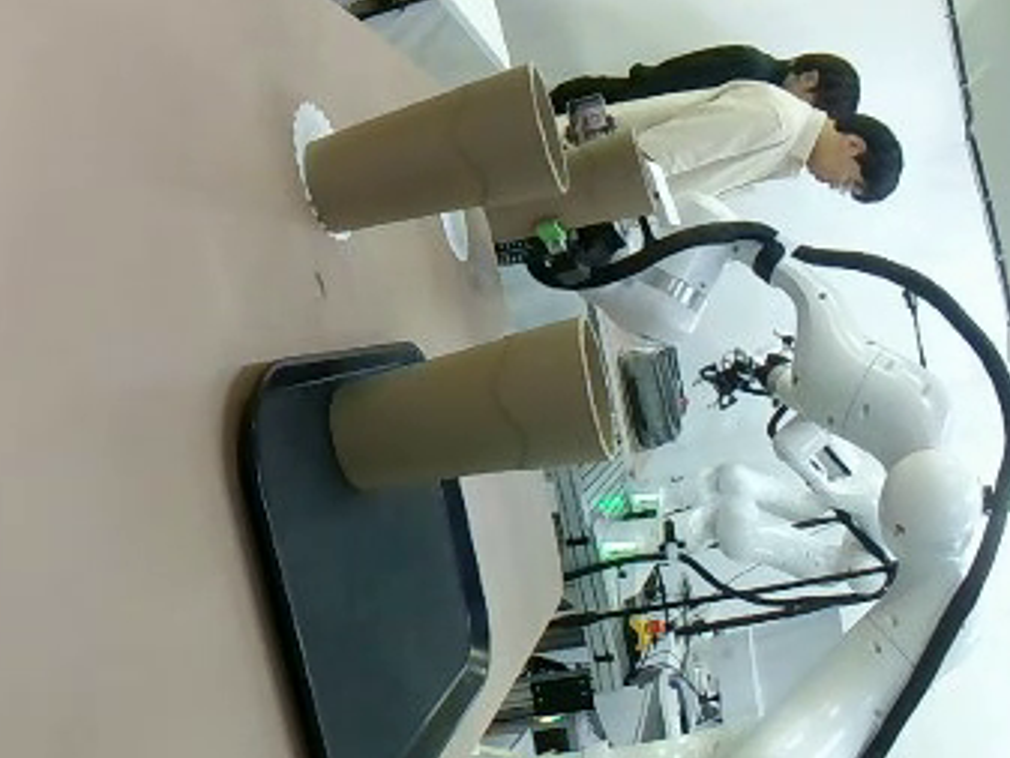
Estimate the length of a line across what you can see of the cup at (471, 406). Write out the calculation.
Physical size: about 7.0 cm
Opposite edges: (458, 354), (488, 473)
Apparent size = sqrt((488 - 458)^2 + (473 - 354)^2) = 123 px
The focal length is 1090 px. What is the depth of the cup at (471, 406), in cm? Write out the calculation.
Distance = focal length * physical size / apparent size = 1090 * 7.0 / 123 = 62.0 cm
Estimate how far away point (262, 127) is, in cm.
64.5
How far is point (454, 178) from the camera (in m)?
0.65
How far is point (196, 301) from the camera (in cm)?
51.8
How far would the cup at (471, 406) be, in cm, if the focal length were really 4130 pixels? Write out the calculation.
Distance = focal length * physical size / apparent size = 4130 * 7.0 / 123 = 235.0 cm
